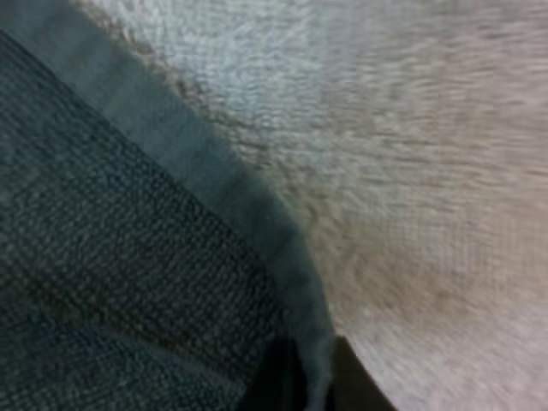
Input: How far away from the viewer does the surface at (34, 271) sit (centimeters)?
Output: About 12.4 cm
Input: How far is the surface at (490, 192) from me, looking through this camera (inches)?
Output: About 5.2 in
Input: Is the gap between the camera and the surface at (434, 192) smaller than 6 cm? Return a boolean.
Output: False
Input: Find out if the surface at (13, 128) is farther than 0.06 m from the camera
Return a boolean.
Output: True
